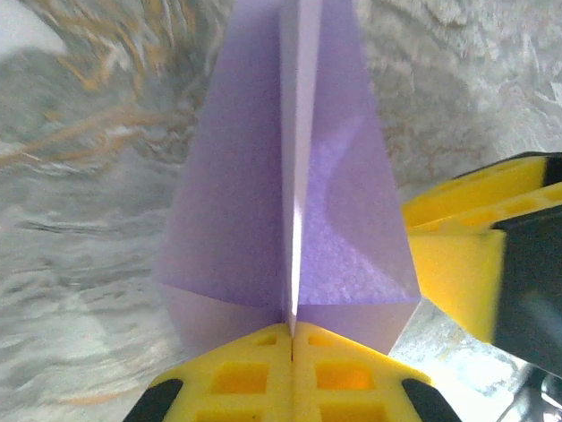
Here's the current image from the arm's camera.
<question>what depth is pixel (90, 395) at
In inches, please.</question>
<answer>4.5</answer>
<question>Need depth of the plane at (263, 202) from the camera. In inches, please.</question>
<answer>3.9</answer>
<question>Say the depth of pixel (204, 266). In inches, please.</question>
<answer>3.8</answer>
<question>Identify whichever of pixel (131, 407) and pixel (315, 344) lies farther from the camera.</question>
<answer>pixel (131, 407)</answer>
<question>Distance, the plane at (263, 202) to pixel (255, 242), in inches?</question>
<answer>0.4</answer>
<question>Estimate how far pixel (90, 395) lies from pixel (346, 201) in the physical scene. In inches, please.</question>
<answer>4.1</answer>
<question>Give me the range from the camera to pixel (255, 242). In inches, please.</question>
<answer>3.7</answer>
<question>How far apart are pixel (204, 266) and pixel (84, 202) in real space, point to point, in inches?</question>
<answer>1.8</answer>
